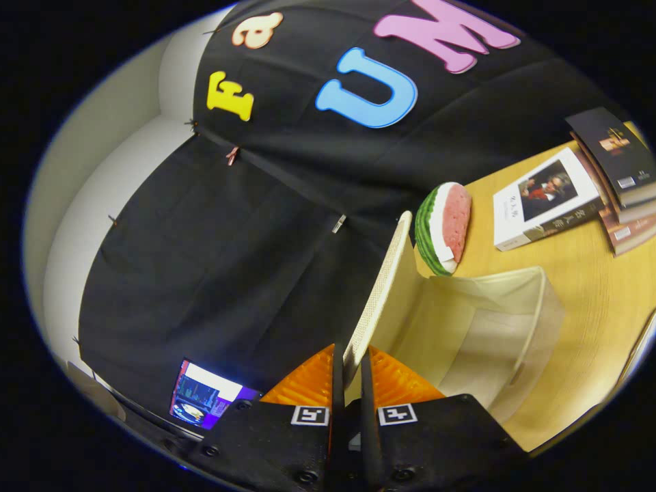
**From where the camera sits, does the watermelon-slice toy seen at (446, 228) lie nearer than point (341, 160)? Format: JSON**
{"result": true}

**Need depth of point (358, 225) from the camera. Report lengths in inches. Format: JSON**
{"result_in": 45.9}

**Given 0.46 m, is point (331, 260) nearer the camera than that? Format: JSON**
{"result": false}

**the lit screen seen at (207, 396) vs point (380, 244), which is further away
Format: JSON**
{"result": "point (380, 244)"}

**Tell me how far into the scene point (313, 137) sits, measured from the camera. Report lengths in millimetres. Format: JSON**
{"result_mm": 873}

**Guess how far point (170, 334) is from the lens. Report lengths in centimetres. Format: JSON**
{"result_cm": 83.3}

